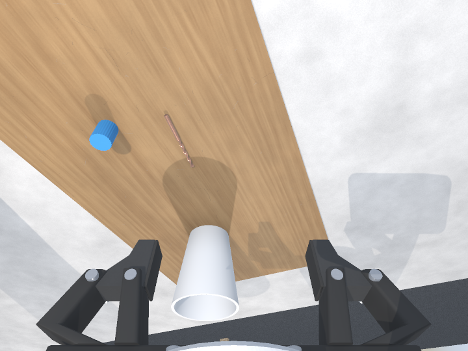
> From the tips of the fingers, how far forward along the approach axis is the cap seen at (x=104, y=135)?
Approximately 11.5 cm.
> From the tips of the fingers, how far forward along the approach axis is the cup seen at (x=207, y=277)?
Approximately 7.3 cm.
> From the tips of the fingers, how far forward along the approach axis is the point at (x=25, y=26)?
Approximately 13.1 cm.
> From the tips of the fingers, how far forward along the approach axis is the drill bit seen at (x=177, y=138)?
Approximately 13.4 cm.
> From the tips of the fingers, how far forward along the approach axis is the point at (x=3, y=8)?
Approximately 13.0 cm.
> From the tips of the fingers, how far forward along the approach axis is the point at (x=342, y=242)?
Approximately 15.1 cm.
